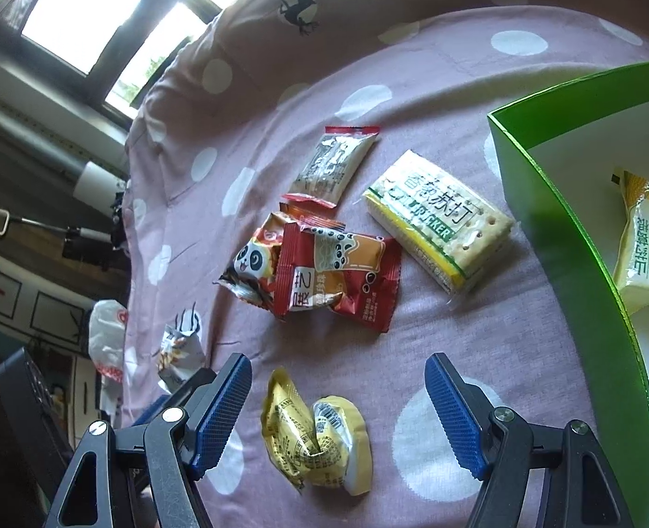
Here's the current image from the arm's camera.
Taking depth into account, the spot at pixel 517,264 and the spot at pixel 155,331 are 0.430 m apart.
Taking depth into account, the spot at pixel 261,74 and the spot at pixel 319,42 are 0.116 m apart.
Taking depth into account, the spot at pixel 324,293 and the spot at pixel 196,221 are 0.303 m apart.
The distance between the lens and the spot at pixel 319,42 is 0.363 m.
The z-distance from the camera to the spot at pixel 196,221 is 0.402 m.
